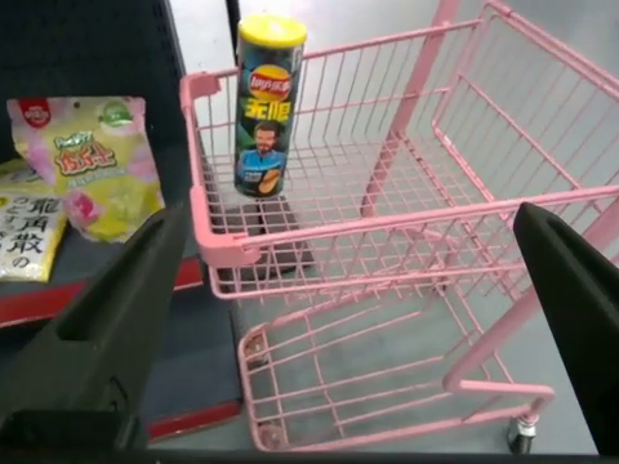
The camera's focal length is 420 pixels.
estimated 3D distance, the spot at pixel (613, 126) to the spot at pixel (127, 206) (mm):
2091
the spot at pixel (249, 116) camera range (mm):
475
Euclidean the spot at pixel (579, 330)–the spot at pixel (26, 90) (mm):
807
